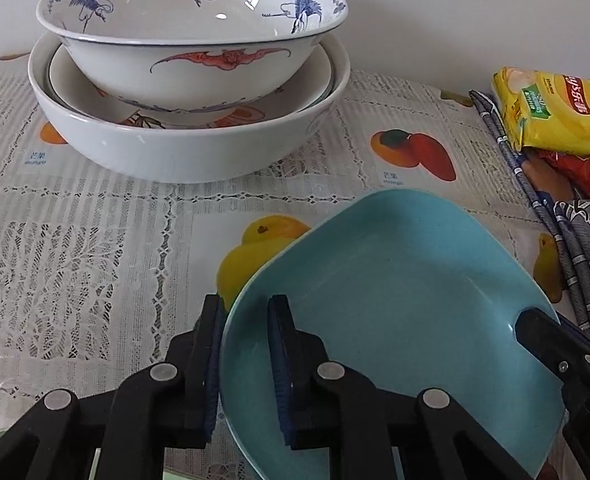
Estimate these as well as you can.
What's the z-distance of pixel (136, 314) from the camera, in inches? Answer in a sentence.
The range from the camera to pixel (136, 314) is 6 inches.
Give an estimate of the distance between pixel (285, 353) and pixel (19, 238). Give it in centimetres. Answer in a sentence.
Pixel (19, 238) lies at a distance from pixel (285, 353) of about 16 centimetres.
